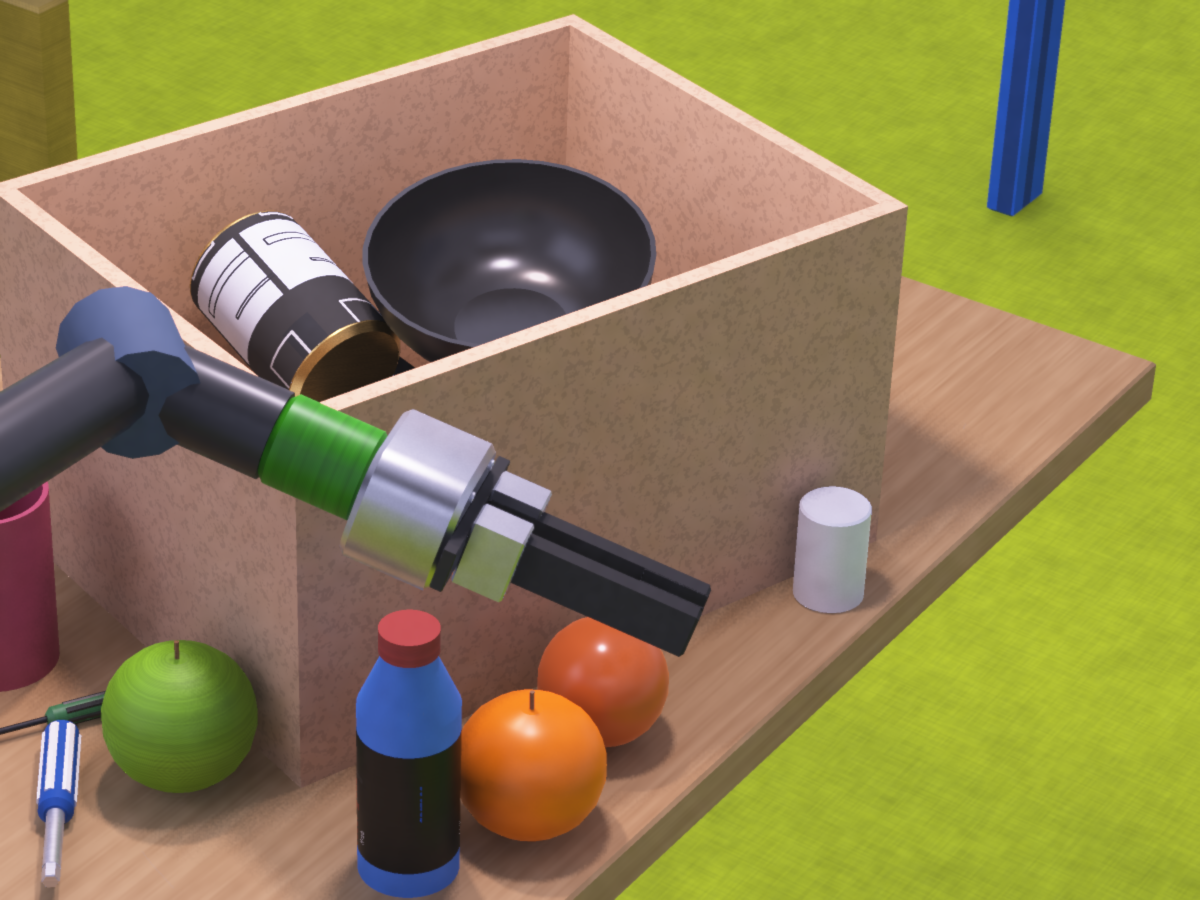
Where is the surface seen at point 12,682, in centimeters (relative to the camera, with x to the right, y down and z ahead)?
(-31.4, 12.4, 173.8)

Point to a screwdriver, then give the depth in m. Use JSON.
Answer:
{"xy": [57, 791], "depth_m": 1.639}

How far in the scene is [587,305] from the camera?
1.834m

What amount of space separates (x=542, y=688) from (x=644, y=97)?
0.407 meters

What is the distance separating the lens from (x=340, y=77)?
4.100m

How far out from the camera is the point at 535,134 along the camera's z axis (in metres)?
1.981

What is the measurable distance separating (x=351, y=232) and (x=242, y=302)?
14.9 centimetres

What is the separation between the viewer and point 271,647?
165.5cm

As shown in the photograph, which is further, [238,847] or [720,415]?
[720,415]

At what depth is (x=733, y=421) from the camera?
5.786ft

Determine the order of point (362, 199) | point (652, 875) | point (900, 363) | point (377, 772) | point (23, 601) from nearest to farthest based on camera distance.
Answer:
point (377, 772) → point (23, 601) → point (362, 199) → point (900, 363) → point (652, 875)

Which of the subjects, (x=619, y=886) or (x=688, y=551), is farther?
(x=688, y=551)

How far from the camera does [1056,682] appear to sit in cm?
305.2

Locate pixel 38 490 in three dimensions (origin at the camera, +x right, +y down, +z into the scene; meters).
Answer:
(-0.299, 0.022, 1.729)

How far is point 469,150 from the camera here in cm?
195.3

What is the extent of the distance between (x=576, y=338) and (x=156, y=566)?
266 millimetres

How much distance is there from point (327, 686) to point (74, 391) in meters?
0.353

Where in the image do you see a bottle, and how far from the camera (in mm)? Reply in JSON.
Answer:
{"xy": [408, 762], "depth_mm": 1562}

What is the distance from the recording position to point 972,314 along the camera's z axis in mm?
2122
